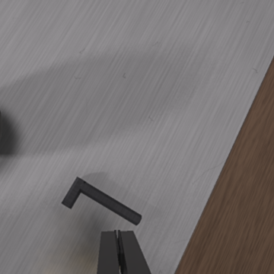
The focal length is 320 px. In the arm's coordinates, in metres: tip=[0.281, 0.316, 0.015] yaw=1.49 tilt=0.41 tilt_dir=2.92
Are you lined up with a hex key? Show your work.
Hex key: pixel (100, 199)
Going straight down, the gripper lands at: (105, 226)
Error right in the picture ≈ -0.004 m
Error up in the picture ≈ 0.020 m
Picture right, in the arm's axes = (cos(yaw), sin(yaw)) = (cos(1.49), sin(1.49)) = (0.081, 0.997)
Picture up, in the arm's axes = (-sin(yaw), cos(yaw)) = (-0.997, 0.081)
Move = error right × picture right + error up × picture up = -0.004 × (0.081, 0.997) + 0.020 × (-0.997, 0.081) = (-0.020, -0.002) m
New position = tip + move = (0.281, 0.316) + (-0.020, -0.002) = (0.261, 0.314) m
Distance to move = √((-0.020)² + (-0.002)²) = 0.02010 m
Lined up (within 0.02 m)? 0.02010 ≥ 0.02, so no
